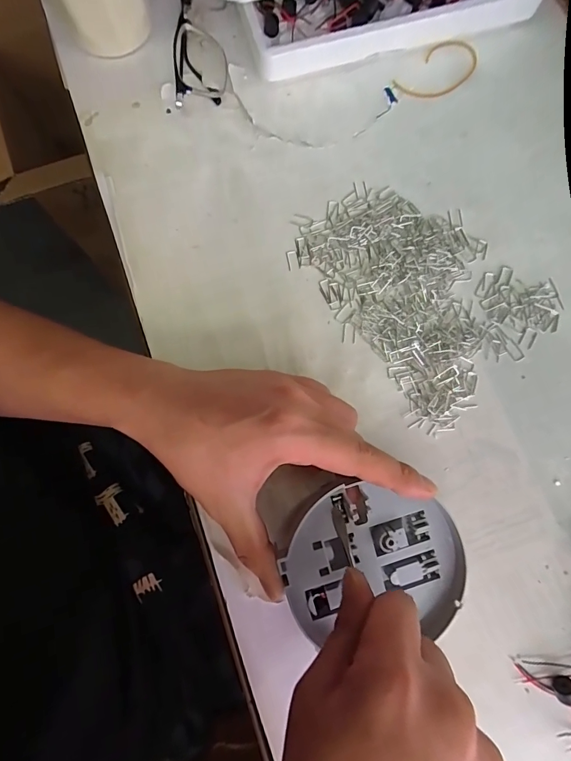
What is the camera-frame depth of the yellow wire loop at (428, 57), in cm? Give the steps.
Opposite edges: (403, 95), (465, 40)
Physical size across the view ≈ 6.8 cm
Size in pixels = sqrt((465 - 403)^2 + (95 - 40)^2) = 83 px
Focal length ≈ 400 px
Distance from the camera = focal length * physical size / size in pixels = 400 * 6.8 / 83 = 32.8 cm
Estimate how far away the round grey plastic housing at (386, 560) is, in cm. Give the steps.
Opposite edges: (278, 563), (466, 563)
Physical size across the view ≈ 10.7 cm
Size in pixels = 466 - 278 = 188 px
Distance from the camera = focal length * physical size / size in pixels = 400 * 10.7 / 188 = 22.8 cm
